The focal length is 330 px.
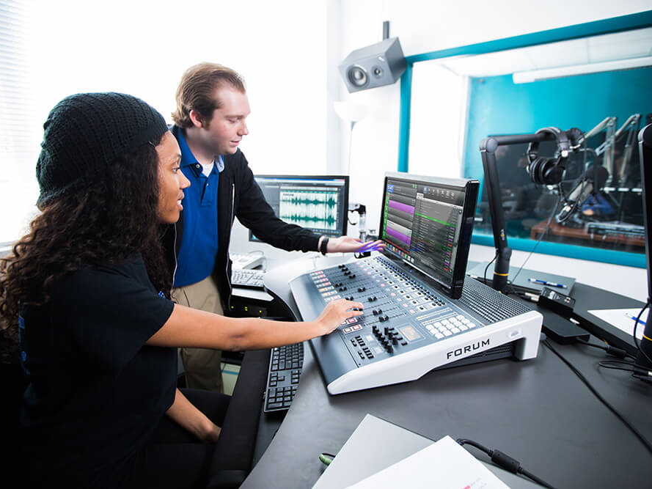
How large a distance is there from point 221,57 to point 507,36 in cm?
187

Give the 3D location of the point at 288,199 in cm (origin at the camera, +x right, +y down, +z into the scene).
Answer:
(-21, -26, 186)

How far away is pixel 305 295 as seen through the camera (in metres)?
1.13

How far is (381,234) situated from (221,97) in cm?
83

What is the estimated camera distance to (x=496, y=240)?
46.4 inches

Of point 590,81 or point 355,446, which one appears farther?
point 590,81

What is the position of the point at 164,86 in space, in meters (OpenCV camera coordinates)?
(-0.96, -0.95, 2.00)

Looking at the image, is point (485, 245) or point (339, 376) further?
point (485, 245)

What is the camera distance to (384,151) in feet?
8.63

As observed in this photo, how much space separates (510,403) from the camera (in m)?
0.66

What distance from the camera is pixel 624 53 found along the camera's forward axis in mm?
2118

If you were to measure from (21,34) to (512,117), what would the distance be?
10.9ft

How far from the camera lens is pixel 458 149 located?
283cm

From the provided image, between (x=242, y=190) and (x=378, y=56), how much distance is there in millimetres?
1359

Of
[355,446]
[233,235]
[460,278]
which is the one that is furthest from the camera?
[233,235]

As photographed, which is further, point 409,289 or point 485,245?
point 485,245

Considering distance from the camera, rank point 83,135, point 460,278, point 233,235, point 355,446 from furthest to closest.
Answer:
point 233,235, point 460,278, point 83,135, point 355,446

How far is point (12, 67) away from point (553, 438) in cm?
238

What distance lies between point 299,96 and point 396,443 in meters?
2.67

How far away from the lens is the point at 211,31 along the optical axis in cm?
219

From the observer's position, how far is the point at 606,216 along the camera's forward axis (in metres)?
2.59

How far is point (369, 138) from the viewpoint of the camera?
2.68 metres

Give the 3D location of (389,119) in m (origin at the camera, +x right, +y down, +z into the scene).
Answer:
(0.50, -0.98, 2.55)
